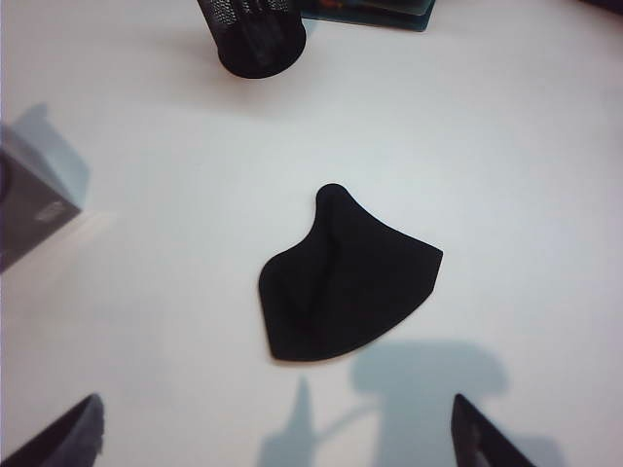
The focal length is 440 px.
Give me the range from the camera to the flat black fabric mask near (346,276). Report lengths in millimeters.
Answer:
The depth is 302 mm.
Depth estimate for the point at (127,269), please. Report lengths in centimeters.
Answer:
33.5 cm from the camera.
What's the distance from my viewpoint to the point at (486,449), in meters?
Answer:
Roughly 0.080 m from the viewpoint.
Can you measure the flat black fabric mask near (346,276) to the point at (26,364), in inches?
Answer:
They're about 9.2 in apart.
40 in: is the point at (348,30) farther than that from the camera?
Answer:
No
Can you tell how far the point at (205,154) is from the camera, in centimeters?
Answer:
The depth is 37.2 cm.
